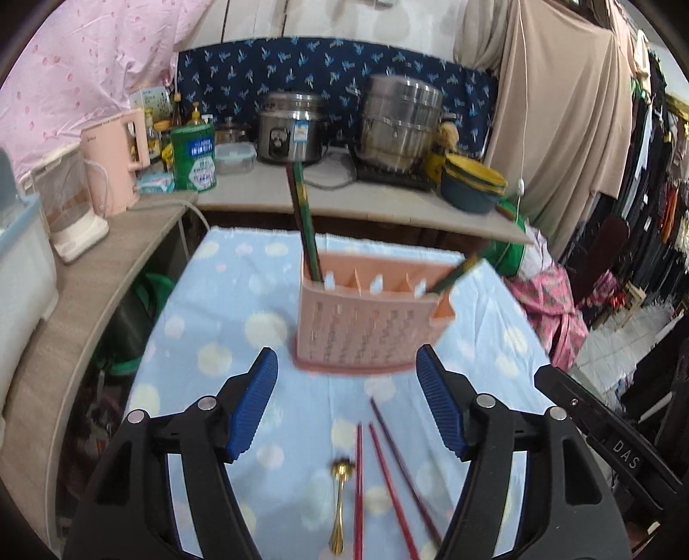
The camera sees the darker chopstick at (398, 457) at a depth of twenty-five centimetres.
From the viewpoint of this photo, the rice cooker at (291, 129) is seventy-five centimetres away.
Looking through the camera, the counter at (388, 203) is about seventy-three centimetres away.
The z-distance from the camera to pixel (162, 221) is forty-six centimetres.
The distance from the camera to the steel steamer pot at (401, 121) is sixty-nine centimetres.
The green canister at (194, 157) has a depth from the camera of fifty-five centimetres.
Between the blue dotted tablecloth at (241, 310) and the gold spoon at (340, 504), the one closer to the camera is the gold spoon.
